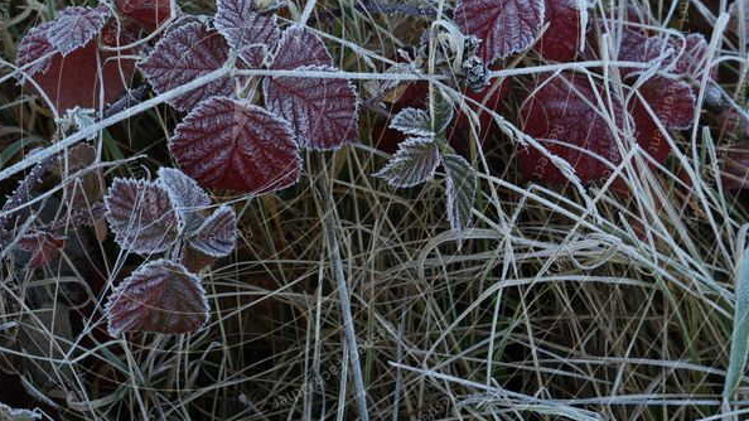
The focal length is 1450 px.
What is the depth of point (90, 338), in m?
0.605
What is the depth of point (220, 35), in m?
0.577
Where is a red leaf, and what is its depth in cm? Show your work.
Pixel: (236, 146)
Opposite edges: (174, 131), (299, 163)
Span in pixels = sqrt((299 - 174)**2 + (163 - 131)**2) = 129 px
True span ~ 5.0 cm
Depth = focal length * true span / span in pixels = 1450 * 5.0 / 129 = 56.2 cm
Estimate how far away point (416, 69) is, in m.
0.590
